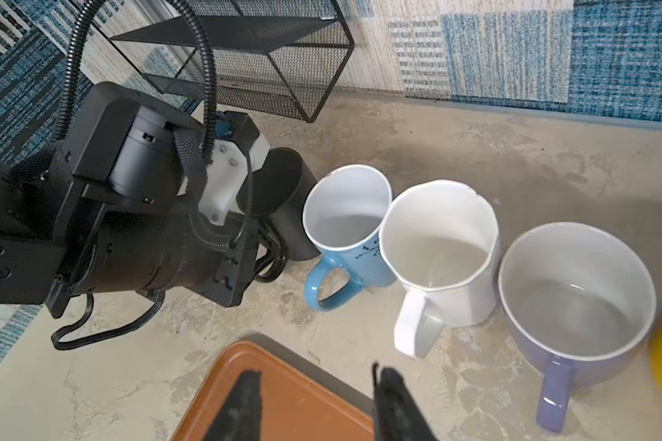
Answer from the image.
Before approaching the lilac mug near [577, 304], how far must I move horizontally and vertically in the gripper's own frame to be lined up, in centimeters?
The sideways and vertical offset from the gripper's axis to the lilac mug near [577, 304] is 21 centimeters to the right and 15 centimeters down.
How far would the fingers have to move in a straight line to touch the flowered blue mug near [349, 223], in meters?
Close to 0.32 meters.
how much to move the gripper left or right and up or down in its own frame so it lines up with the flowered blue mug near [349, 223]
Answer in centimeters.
It's 4 centimeters to the right and 14 centimeters down in the gripper's frame.
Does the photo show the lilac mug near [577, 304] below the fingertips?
No.
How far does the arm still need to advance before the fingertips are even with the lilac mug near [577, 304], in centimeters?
Close to 18 centimeters.
